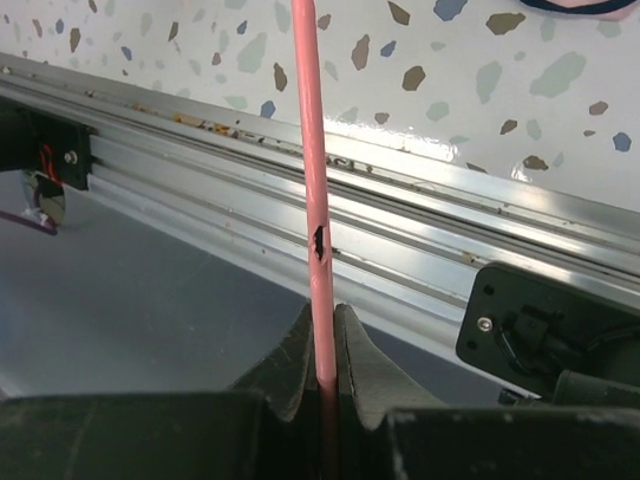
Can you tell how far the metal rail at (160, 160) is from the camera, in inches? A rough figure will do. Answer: 17 in
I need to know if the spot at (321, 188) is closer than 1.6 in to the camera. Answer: no
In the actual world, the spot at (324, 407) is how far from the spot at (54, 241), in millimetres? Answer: 604 mm
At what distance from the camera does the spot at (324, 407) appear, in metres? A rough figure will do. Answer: 0.08 m
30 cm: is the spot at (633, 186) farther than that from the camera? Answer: no
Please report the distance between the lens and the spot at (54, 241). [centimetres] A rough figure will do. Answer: 58 cm
